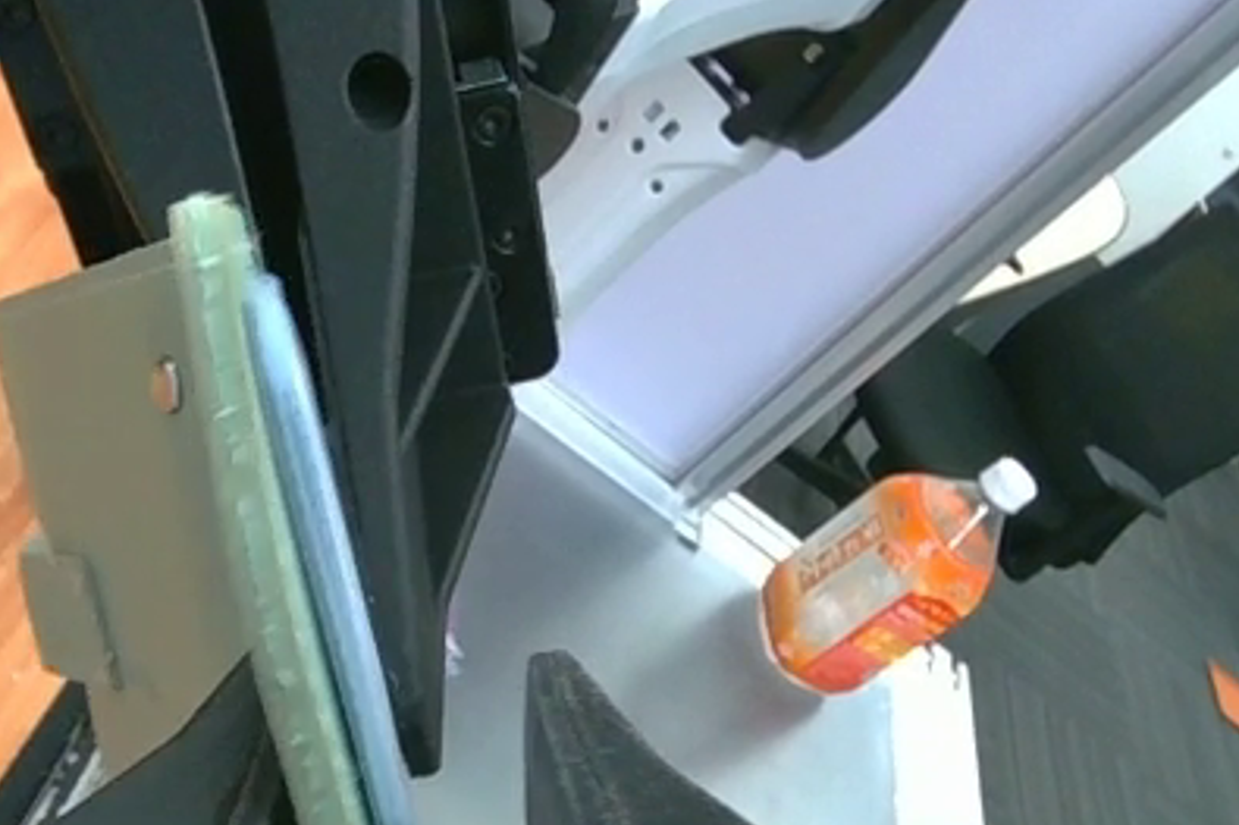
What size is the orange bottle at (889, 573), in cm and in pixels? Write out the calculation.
True span ≈ 20.7 cm
Edges: (778, 666), (1020, 466)
Span in the image = √((1020 - 778)² + (666 - 466)²) = 314 px
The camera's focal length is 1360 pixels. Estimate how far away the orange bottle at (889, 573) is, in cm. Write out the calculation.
Distance = focal length · true span / span in the image = 1360 · 20.7 / 314 = 89.7 cm
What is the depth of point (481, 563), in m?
0.826
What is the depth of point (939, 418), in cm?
239.2
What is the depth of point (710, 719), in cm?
86.5
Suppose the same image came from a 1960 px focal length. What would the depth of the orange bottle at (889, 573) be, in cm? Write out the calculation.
Distance = focal length · true span / span in the image = 1960 · 20.7 / 314 = 129.2 cm
